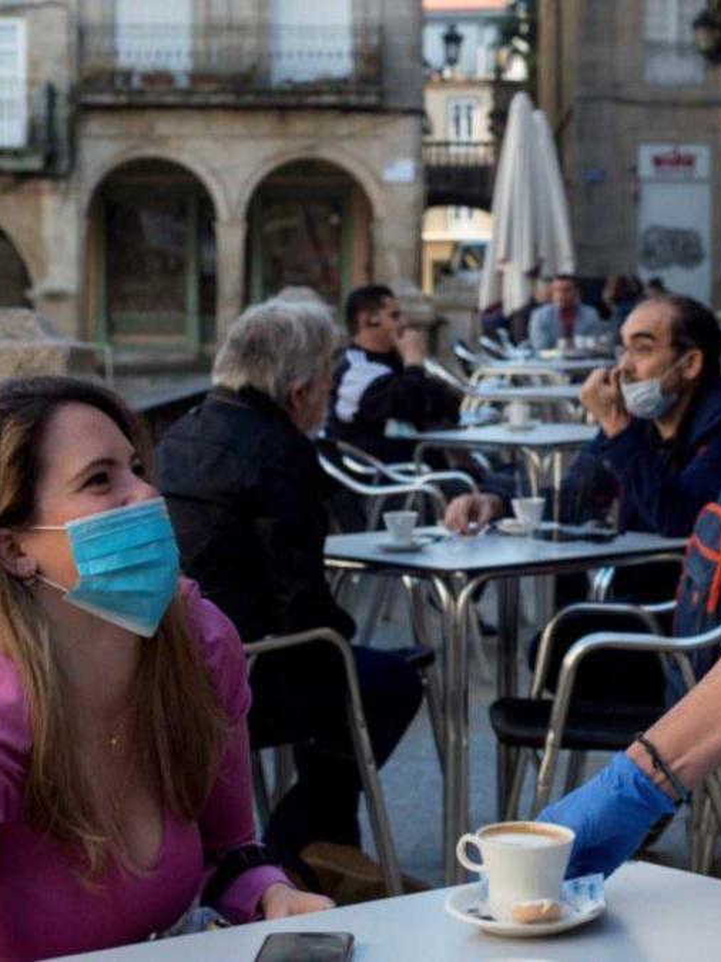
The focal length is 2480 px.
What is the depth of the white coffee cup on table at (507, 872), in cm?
236.1
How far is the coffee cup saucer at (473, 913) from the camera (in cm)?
241.0
